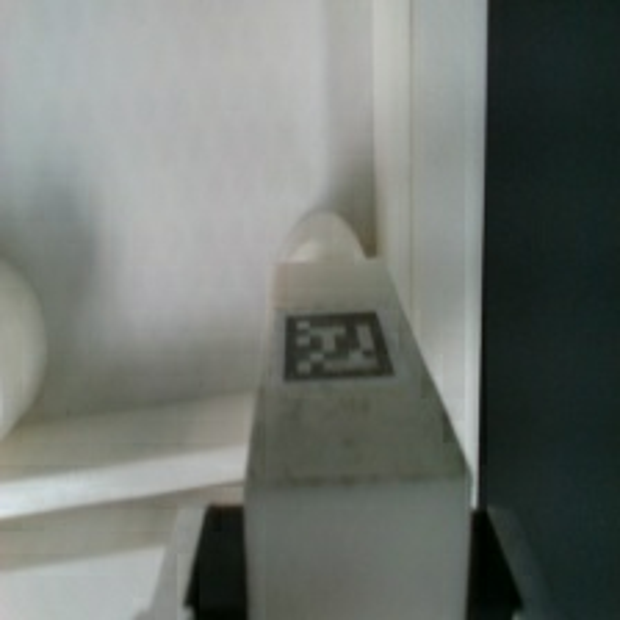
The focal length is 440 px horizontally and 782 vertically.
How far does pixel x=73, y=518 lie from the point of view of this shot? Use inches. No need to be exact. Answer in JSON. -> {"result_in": 5}
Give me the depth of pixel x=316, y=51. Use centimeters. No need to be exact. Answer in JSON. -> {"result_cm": 14}
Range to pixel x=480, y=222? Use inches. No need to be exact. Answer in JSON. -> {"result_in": 5}
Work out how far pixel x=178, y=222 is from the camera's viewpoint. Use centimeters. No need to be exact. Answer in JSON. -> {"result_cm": 15}
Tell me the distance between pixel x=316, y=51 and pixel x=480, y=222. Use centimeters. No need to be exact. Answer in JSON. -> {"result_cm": 6}
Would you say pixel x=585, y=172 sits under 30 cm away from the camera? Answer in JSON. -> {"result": true}
